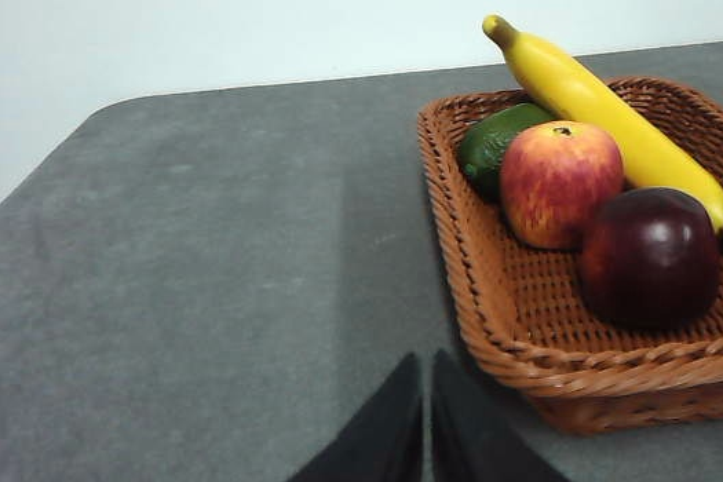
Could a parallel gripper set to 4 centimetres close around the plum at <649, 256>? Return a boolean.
false
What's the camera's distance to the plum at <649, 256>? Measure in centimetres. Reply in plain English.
In camera coordinates, the plum at <649, 256> has a depth of 26.8 centimetres.
